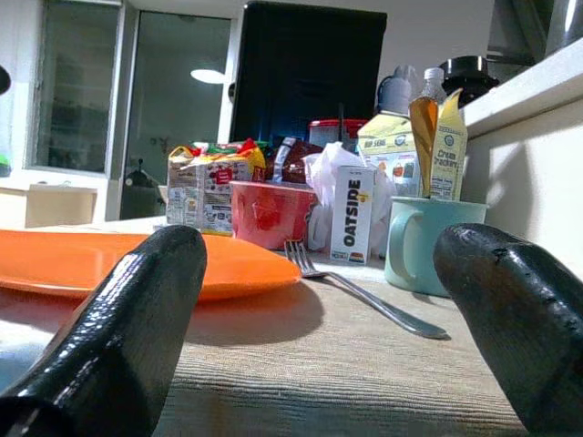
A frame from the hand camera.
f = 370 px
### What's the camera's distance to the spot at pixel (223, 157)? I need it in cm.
It's about 57.1 centimeters away.

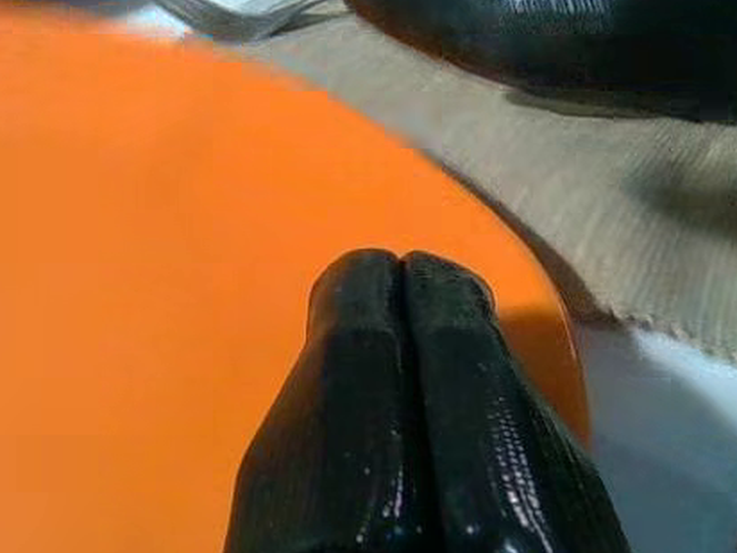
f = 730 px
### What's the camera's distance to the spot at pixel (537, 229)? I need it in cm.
It's about 14.2 centimeters away.

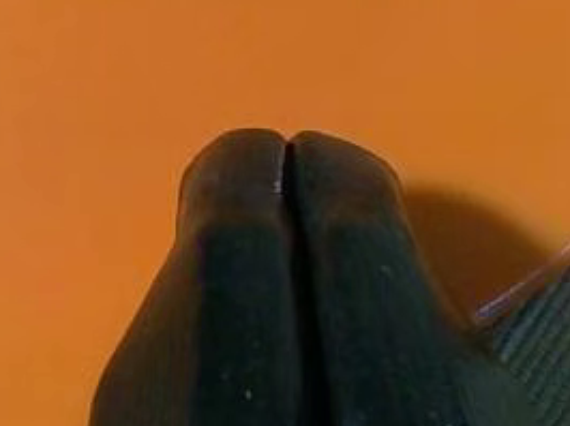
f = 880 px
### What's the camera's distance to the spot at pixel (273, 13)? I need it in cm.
It's about 12.4 centimeters away.

